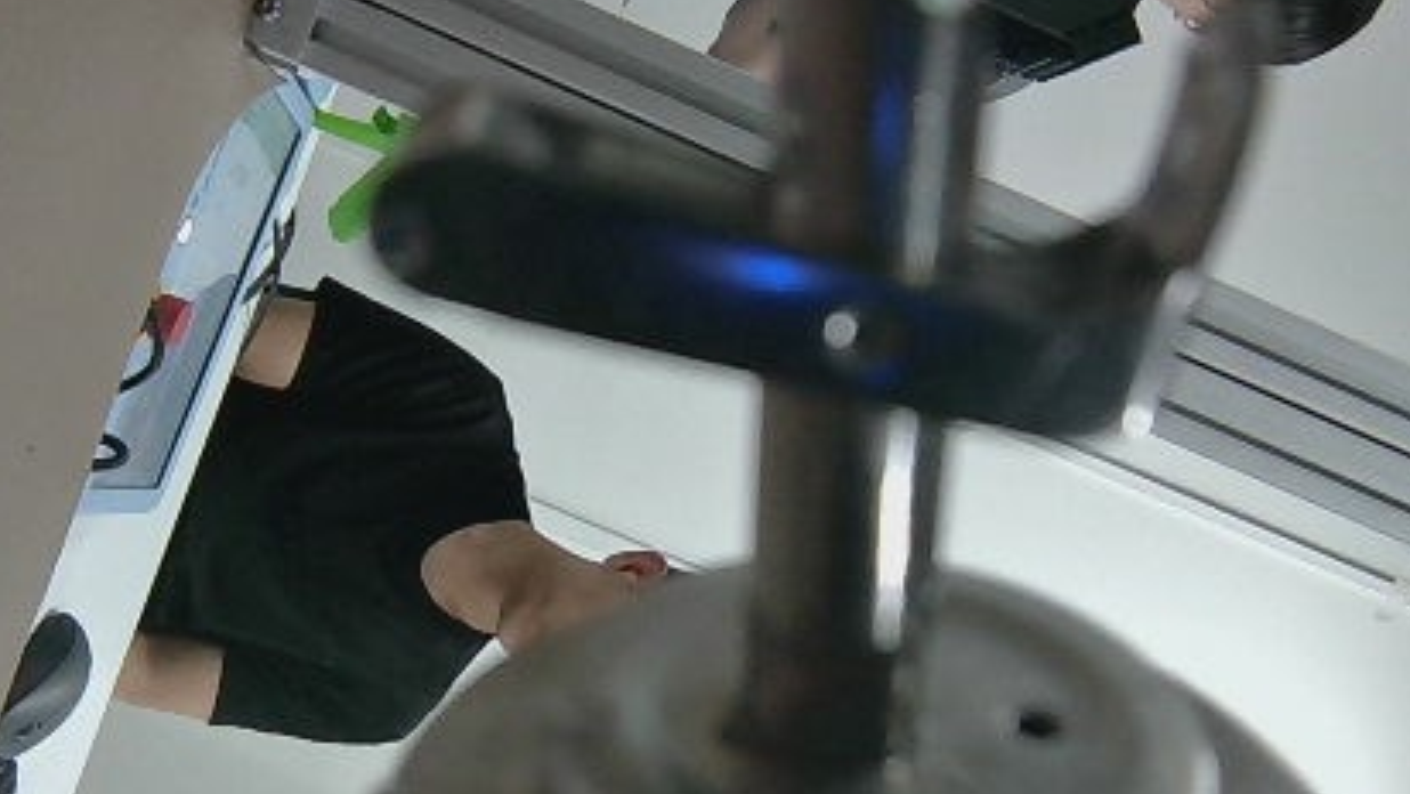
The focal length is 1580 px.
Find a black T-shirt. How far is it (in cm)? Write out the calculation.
Pixel: (343, 474)
Endpoints: (275, 729), (426, 329)
Size in pixels = √((426 − 275)² + (729 − 329)²) = 428 px
Physical size ≈ 44.7 cm
Depth = focal length × physical size ÷ size in pixels = 1580 × 44.7 ÷ 428 = 165.0 cm
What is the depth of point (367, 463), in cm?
160.0
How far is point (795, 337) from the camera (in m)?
0.128
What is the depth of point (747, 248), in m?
0.127
